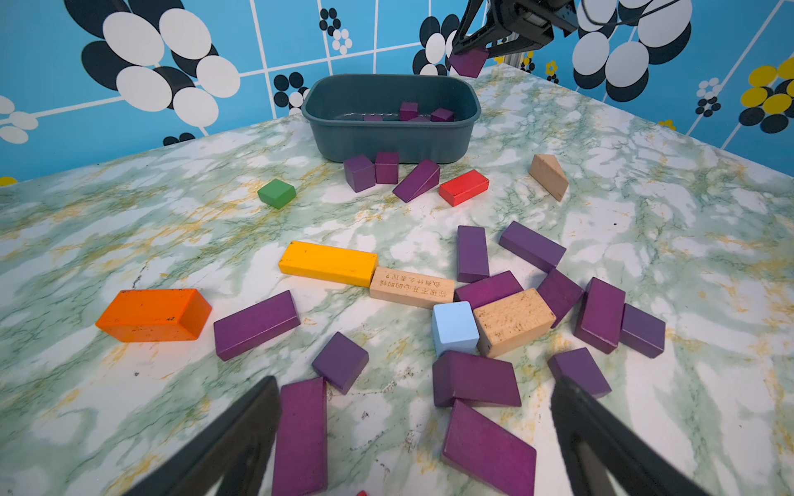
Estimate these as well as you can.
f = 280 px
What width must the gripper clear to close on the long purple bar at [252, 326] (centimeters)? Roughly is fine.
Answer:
roughly 3cm
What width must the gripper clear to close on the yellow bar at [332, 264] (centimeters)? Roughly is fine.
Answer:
roughly 3cm
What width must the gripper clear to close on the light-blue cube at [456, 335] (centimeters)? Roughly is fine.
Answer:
roughly 3cm
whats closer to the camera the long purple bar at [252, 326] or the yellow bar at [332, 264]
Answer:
the long purple bar
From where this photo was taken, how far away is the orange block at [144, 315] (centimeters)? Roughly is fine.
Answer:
roughly 21cm
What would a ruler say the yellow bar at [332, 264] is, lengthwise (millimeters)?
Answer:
roughly 91mm
